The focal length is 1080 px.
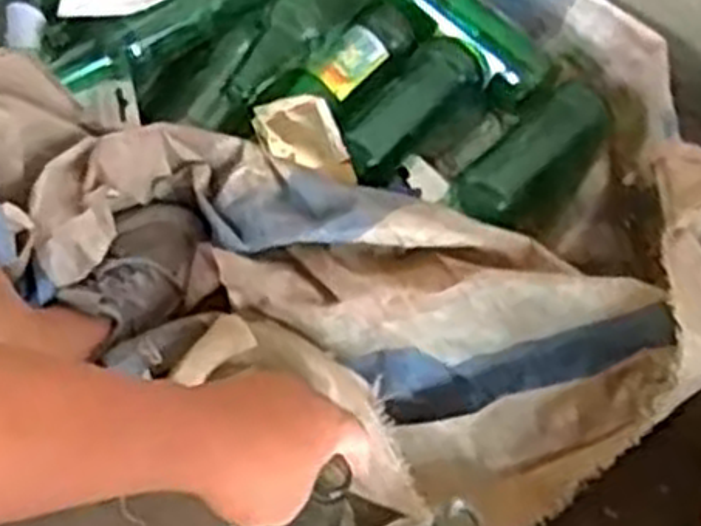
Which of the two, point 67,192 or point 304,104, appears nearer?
point 67,192

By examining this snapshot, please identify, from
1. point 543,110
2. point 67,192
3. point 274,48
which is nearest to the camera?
point 67,192

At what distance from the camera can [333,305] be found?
877mm

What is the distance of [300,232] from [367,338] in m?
0.11

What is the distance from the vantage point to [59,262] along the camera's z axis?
82.5 centimetres

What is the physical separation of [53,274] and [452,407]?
0.35 meters

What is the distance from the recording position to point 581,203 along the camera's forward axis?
1.05 metres

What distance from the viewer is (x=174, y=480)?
498 millimetres

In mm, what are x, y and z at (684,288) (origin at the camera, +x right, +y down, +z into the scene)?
(247, 18, 856)

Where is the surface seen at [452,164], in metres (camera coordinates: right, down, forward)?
(0.098, -0.097, 1.085)

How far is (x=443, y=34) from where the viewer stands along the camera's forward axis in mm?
1095

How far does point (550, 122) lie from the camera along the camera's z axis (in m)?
1.08

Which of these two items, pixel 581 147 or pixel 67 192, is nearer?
pixel 67 192

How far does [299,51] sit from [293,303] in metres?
0.25

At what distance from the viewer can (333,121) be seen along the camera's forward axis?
3.272 ft

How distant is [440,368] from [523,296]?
0.10 meters

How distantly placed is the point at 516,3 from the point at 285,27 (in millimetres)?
311

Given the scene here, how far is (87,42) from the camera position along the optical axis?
36.82 inches

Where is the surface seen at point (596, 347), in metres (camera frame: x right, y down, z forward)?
(0.194, 0.066, 0.907)

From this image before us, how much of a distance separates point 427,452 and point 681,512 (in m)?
0.23

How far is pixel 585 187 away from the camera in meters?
1.06

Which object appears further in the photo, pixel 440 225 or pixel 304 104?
pixel 304 104

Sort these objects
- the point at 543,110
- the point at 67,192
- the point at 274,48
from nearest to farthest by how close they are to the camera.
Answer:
the point at 67,192
the point at 274,48
the point at 543,110
